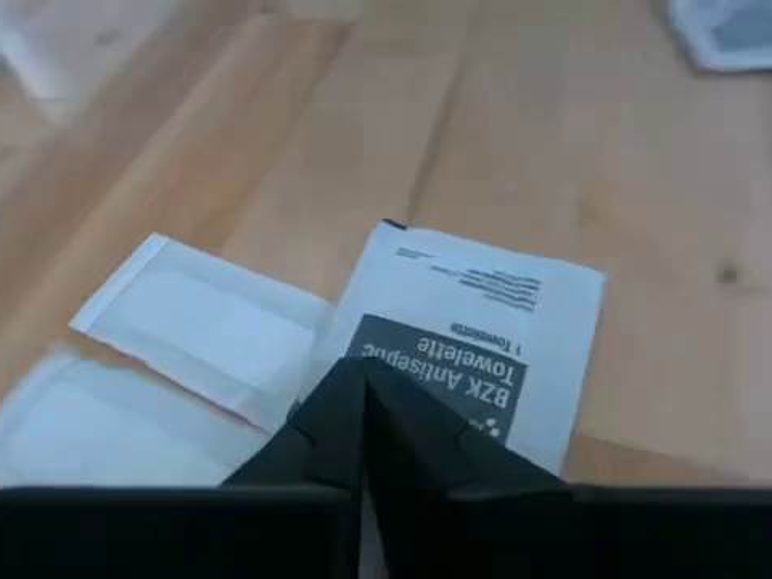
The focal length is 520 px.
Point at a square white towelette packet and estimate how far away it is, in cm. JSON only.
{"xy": [465, 346], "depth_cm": 11.2}
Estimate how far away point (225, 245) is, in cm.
13.8
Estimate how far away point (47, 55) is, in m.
0.203
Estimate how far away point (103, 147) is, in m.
0.166
